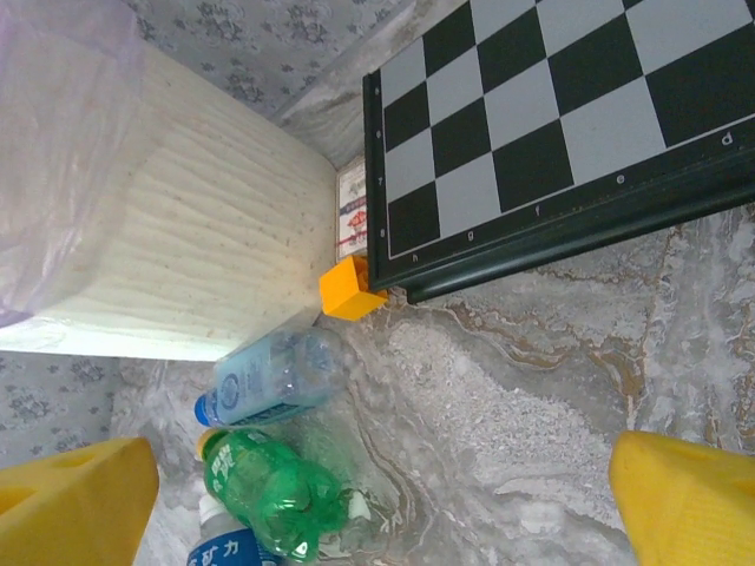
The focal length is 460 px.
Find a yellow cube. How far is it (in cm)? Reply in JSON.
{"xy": [345, 289], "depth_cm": 33.2}
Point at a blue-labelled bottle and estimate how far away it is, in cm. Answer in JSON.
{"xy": [295, 368], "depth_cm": 32.2}
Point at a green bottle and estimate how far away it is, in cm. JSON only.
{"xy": [284, 495], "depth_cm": 29.5}
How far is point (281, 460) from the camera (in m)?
0.327
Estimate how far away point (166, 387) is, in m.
0.575
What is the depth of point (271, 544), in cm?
28.7
